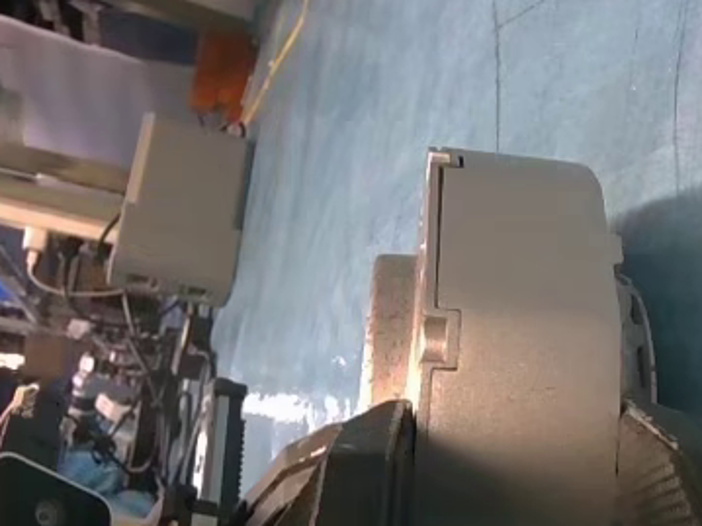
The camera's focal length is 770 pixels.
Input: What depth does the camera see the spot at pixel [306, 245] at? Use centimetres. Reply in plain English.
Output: The depth of the spot at pixel [306, 245] is 48.0 cm.
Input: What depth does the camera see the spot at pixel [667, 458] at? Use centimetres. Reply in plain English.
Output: The depth of the spot at pixel [667, 458] is 7.4 cm.
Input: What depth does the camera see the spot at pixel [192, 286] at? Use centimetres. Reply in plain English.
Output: The depth of the spot at pixel [192, 286] is 77.0 cm.
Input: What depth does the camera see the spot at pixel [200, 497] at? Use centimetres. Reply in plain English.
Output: The depth of the spot at pixel [200, 497] is 22.3 cm.
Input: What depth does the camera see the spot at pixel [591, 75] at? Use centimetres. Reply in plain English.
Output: The depth of the spot at pixel [591, 75] is 17.9 cm.
